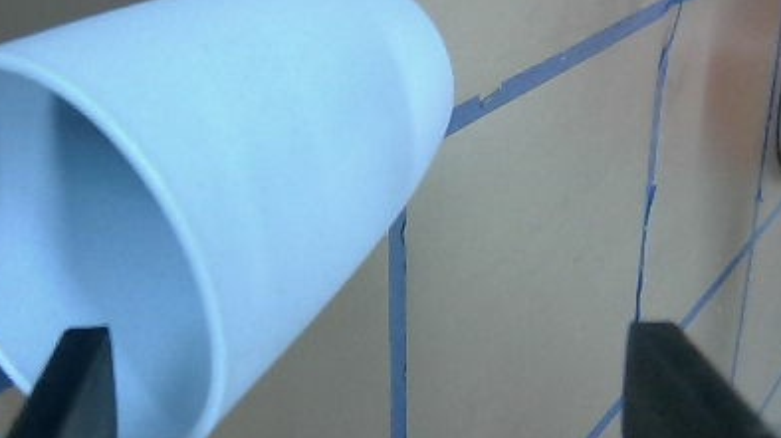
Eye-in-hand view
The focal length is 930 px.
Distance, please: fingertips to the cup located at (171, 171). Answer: around 1.9 inches
